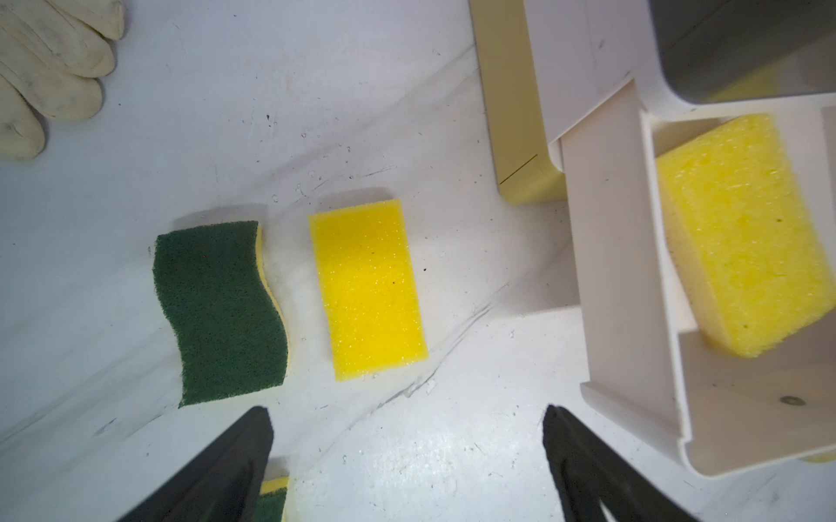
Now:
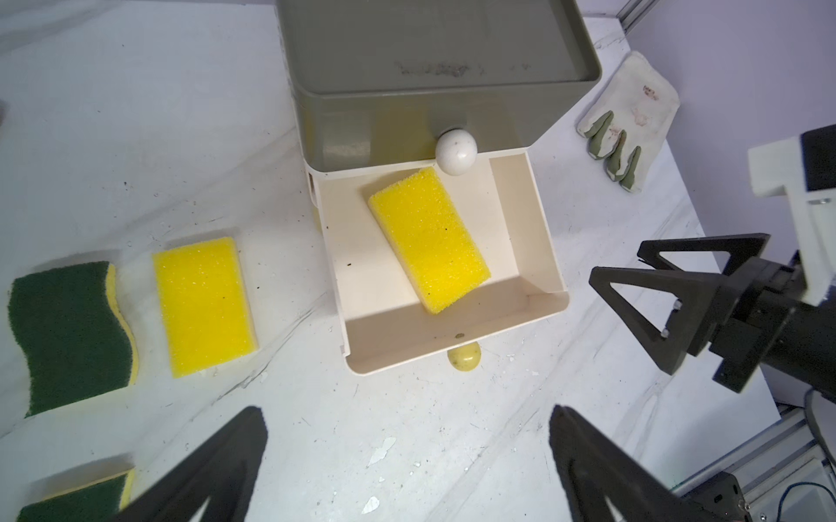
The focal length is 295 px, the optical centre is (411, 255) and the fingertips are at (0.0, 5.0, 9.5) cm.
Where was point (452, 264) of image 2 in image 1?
[783, 280]
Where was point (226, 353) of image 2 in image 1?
[396, 357]
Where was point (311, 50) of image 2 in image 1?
out of view
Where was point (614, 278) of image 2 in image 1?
out of view
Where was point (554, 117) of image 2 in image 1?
out of view
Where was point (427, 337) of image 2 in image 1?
[703, 384]
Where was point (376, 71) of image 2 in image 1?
out of view
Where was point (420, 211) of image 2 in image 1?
[742, 186]
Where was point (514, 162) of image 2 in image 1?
out of view
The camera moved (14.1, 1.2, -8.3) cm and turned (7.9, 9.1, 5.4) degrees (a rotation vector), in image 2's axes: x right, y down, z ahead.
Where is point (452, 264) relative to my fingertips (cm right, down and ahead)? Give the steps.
In image 1: (783, 280)
Lens distortion: small
Corrected for the turn = (783, 280) rotated by (-7.9, -9.1, -5.4) degrees = (687, 286)
Parallax in x = 687 - 452 = 235 px
Pixels from centre = 687 - 411 = 276 px
Depth = (focal length * move right - pixels from centre * move ahead) / parallax = (295 * 14.1 - 276 * (-8.3)) / 235 = (4159.5 - (-2290.8)) / 235 = 6450.3 / 235 = 27.4 cm
Right of the camera = (x - centre x) * depth / focal length = (452 - 411) * 27.4 / 295 = 3.8 cm
Down from the camera = (y - centre y) * depth / focal length = (264 - 255) * 27.4 / 295 = 0.8 cm
From the fingertips = (right, down, depth) - fingertips = (3.8, 0.8, 27.4) - (0.0, 5.0, 9.5) = (3.8, -4.2, 17.9) cm
Between the fingers? no
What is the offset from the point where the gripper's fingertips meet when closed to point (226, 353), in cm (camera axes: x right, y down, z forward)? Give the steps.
In image 1: (396, 357)
Lens distortion: small
Corrected for the turn = (396, 357) rotated by (-7.9, -9.1, -5.4) degrees = (358, 411)
Parallax in x = 358 - 226 = 132 px
Pixels from centre = 358 - 411 = -53 px
Depth = (focal length * move right - pixels from centre * move ahead) / parallax = (295 * 14.1 - (-53) * (-8.3)) / 132 = (4159.5 - 439.9) / 132 = 3719.6 / 132 = 28.2 cm
Right of the camera ~ -17.7 cm
Down from the camera ~ 8.8 cm
From the fingertips = (right, down, depth) - fingertips = (-17.7, 8.8, 28.2) - (0.0, 5.0, 9.5) = (-17.7, 3.8, 18.7) cm
Between the fingers? no
